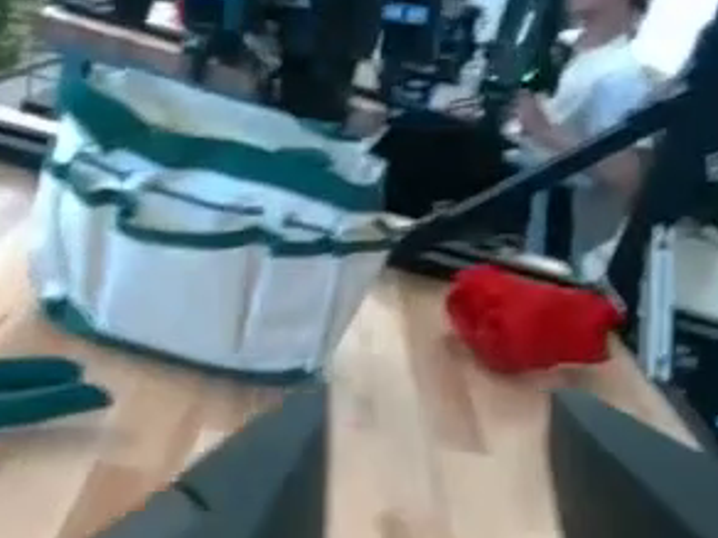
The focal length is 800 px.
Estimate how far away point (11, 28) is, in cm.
62.5
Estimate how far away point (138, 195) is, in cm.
43.5
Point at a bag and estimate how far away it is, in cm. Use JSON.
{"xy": [210, 232], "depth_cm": 44.0}
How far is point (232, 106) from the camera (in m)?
0.478
